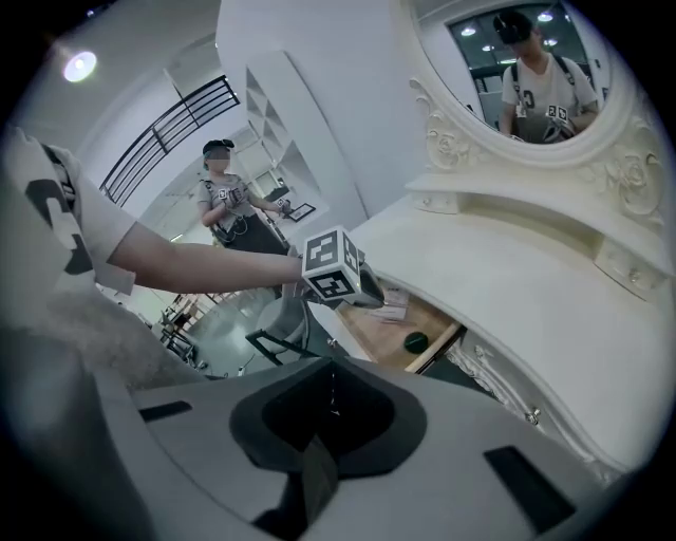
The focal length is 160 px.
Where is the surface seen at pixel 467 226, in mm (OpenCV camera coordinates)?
(350, -141, 342)

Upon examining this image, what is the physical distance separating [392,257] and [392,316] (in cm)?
16.4

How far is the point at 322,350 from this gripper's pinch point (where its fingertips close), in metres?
1.176

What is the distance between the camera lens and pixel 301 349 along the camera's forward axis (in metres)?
0.790

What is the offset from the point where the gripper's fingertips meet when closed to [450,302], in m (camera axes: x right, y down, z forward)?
(0.205, -0.014, 0.133)

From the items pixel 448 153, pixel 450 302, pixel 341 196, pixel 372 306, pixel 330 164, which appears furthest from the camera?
pixel 341 196

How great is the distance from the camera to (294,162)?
1.244 meters

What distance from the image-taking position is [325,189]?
0.973 m

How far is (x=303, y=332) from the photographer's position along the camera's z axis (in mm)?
795

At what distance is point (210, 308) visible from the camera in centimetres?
304.6

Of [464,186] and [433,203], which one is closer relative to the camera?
[464,186]

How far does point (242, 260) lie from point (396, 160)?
0.761 m

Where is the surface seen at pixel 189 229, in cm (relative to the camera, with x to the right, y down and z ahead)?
(-350.8, -120.9, 296.7)

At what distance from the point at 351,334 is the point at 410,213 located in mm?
459

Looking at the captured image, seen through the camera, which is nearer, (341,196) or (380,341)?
(380,341)

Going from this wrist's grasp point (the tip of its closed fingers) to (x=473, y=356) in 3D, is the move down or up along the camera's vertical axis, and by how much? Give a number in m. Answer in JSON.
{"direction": "down", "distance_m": 0.108}

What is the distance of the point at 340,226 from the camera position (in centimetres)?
21.4

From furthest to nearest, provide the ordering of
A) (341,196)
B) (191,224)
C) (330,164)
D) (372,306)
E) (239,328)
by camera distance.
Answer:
(191,224)
(239,328)
(341,196)
(330,164)
(372,306)

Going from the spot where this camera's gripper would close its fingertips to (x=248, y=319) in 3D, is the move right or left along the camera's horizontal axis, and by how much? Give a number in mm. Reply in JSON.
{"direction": "left", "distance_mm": 1205}

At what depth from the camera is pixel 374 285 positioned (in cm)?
32.2

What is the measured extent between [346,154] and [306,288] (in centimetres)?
99.1

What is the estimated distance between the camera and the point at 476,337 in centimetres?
22.5

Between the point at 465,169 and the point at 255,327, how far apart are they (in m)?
2.274

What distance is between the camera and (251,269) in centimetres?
24.8

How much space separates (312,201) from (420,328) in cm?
147.5

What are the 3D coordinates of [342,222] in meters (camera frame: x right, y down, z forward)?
(0.054, -0.420, 1.128)

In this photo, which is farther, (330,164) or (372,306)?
(330,164)
